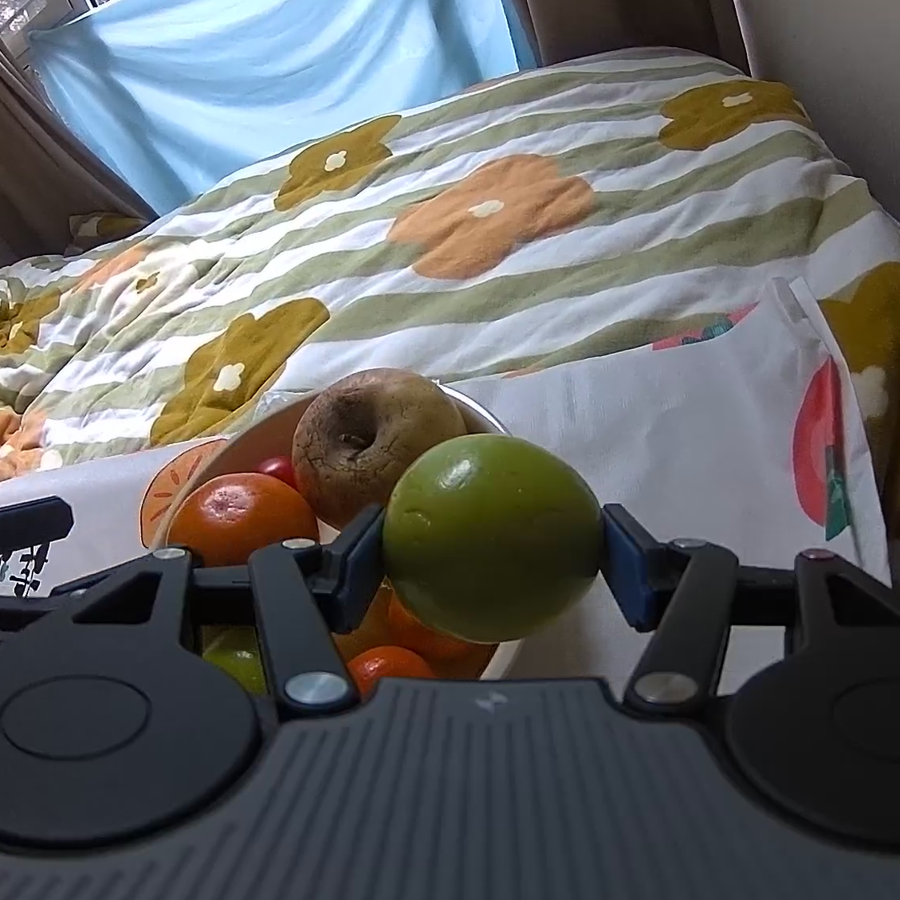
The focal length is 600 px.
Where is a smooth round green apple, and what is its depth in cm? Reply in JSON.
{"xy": [492, 552], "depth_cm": 11.8}
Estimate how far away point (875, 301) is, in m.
0.443
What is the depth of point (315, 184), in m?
1.080
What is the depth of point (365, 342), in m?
0.672
